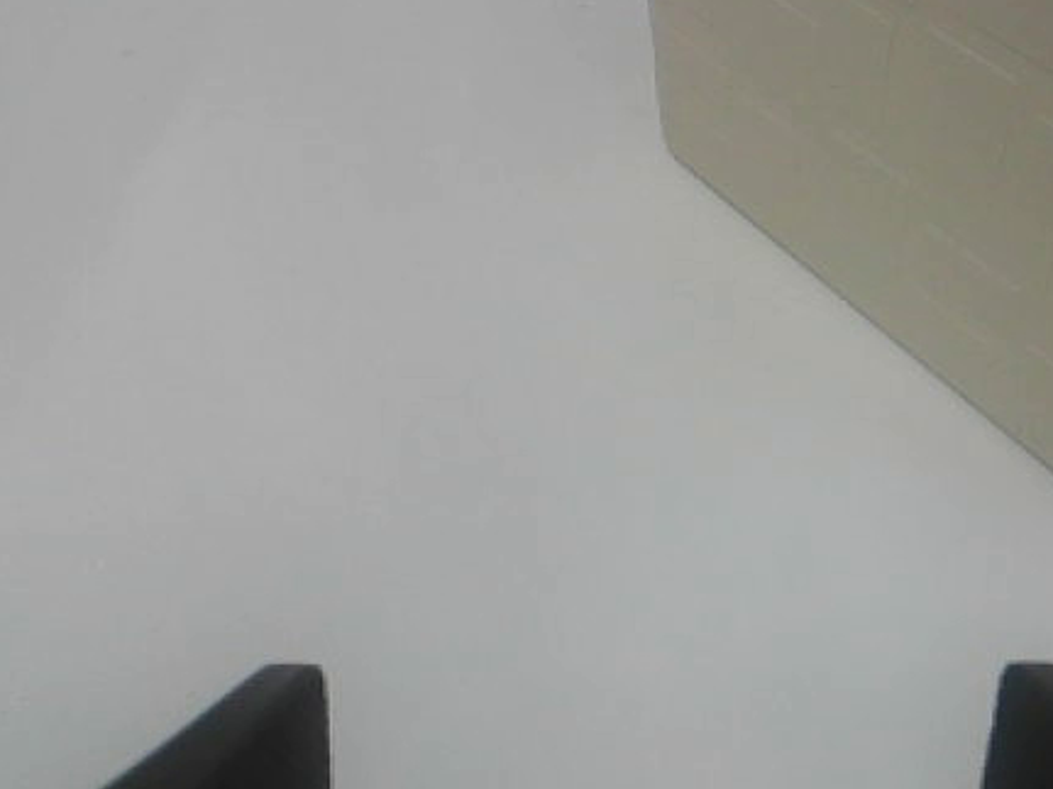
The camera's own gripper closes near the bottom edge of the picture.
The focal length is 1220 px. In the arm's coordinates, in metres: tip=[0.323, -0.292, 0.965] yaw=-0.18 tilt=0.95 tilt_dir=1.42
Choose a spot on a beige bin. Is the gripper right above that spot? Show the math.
Beige bin: at (1046, 208)
Spot straight below the gripper: below the picture
Gap right in the picture ≈ 0.116 m
Gap up in the picture ≈ 0.217 m
Picture right, in the arm's axes = (cos(yaw), sin(yaw)) = (cos(-0.18), sin(-0.18)) = (0.984, -0.179)
Picture up, in the arm's axes = (-sin(yaw), cos(yaw)) = (0.179, 0.984)
Move = gap right · picture right + gap up · picture up = 0.116 · (0.984, -0.179) + 0.217 · (0.179, 0.984) = (0.153, 0.193) m
Target = tip + move = (0.323, -0.292) + (0.153, 0.193) = (0.476, -0.099) m
Length of the move = √(0.153² + 0.193²) = 0.246 m
Lined up (within 0.02 m)? 0.246 ≥ 0.02, so no
